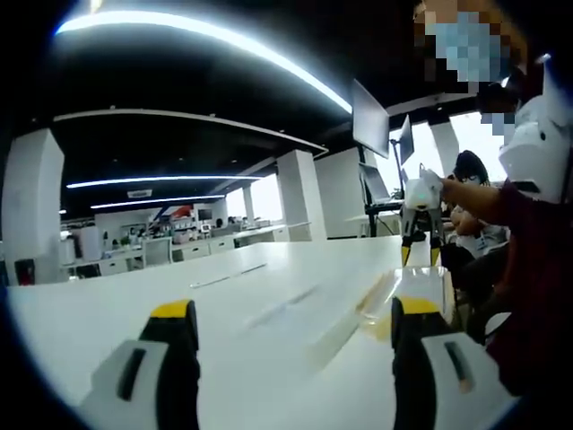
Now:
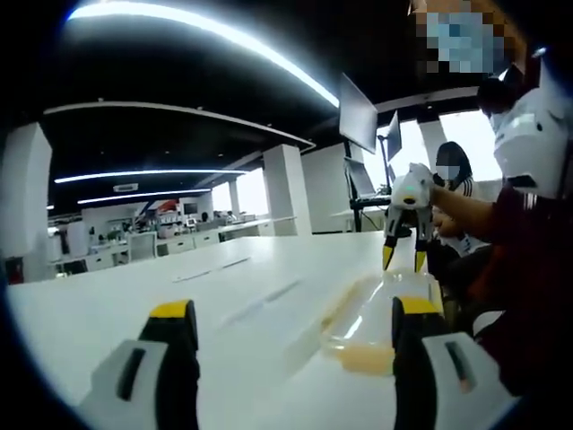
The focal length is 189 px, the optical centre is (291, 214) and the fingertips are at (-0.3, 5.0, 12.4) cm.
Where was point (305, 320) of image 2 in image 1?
[326, 323]
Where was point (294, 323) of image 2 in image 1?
[316, 326]
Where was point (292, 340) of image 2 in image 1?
[315, 342]
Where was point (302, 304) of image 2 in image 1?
[323, 308]
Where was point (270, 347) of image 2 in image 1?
[293, 349]
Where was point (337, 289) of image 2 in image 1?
[356, 292]
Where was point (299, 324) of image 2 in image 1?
[320, 326]
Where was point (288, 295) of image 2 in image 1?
[309, 299]
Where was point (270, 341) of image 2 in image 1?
[293, 343]
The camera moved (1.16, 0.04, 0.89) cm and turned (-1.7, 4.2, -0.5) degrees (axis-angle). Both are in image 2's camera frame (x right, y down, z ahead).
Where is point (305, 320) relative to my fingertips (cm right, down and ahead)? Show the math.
Match in image 1: (326, 323)
Lens distortion: too large to triangulate
Depth: about 24.3 cm
Right of the camera: about 2.0 cm
Down from the camera: about 15.4 cm
Offset = (right, down, depth) - fingertips = (2.0, 15.4, 24.3) - (-0.3, 5.0, 12.4) = (2.3, 10.4, 11.9) cm
Would the fingertips close on that exact spot? no
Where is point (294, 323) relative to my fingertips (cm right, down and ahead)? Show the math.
Match in image 1: (316, 326)
Lens distortion: too large to triangulate
Depth: about 24.0 cm
Right of the camera: about 0.5 cm
Down from the camera: about 15.7 cm
Offset = (right, down, depth) - fingertips = (0.5, 15.7, 24.0) - (-0.3, 5.0, 12.4) = (0.8, 10.7, 11.6) cm
Would the fingertips close on that exact spot? no
